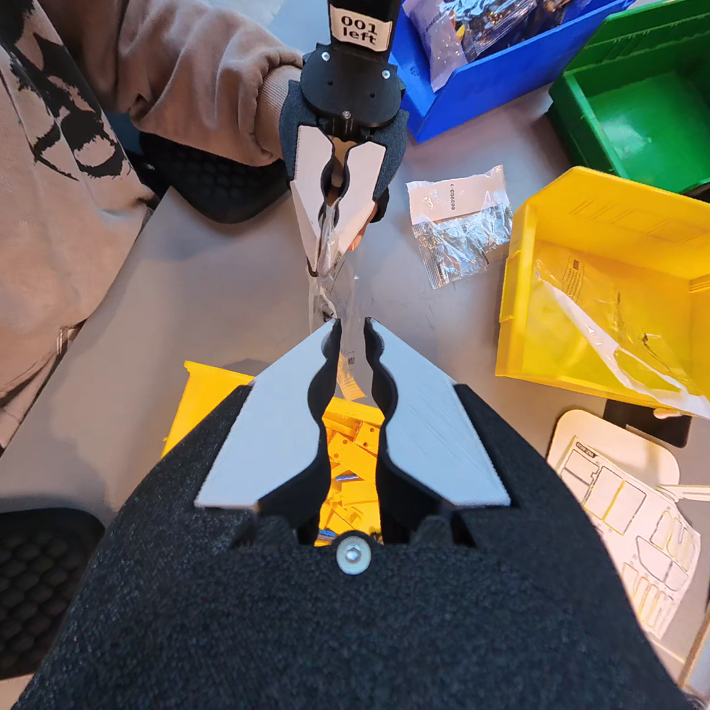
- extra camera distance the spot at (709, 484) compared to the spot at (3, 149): 161 millimetres.
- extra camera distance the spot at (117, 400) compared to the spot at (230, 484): 249 millimetres.
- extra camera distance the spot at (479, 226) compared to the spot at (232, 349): 53 millimetres.
